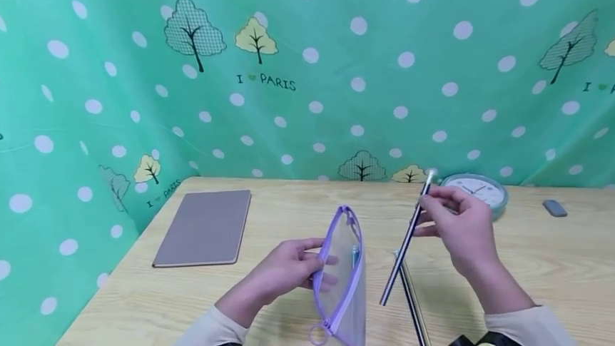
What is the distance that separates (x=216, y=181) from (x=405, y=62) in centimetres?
49.4

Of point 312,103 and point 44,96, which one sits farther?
point 312,103

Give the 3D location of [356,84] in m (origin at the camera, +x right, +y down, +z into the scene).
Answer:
(0.086, -0.171, 0.594)

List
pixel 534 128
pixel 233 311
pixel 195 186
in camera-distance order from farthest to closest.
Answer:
pixel 195 186
pixel 534 128
pixel 233 311

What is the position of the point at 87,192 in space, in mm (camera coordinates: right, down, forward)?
(-343, 35, 529)

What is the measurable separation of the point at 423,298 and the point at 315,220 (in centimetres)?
25.3

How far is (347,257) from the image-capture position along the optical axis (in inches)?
19.24

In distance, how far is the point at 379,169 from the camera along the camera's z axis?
28.07 inches

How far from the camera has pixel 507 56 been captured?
0.522 metres

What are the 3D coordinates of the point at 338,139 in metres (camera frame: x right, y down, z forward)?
(0.064, -0.076, 0.678)

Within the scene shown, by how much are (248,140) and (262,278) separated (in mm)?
401

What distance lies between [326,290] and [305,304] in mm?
87

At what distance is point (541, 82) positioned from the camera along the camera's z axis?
0.559 meters

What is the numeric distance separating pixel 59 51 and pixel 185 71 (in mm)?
182

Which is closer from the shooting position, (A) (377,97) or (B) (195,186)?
(A) (377,97)

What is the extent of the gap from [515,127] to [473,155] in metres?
0.091

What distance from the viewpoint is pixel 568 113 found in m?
0.602

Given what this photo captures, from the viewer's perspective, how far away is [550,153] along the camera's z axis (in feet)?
2.097

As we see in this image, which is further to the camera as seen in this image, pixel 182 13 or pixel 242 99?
pixel 242 99

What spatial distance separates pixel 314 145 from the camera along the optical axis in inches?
27.29

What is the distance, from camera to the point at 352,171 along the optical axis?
73.0 cm

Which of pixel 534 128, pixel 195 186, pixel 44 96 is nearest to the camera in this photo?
pixel 44 96

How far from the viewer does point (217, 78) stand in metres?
0.634
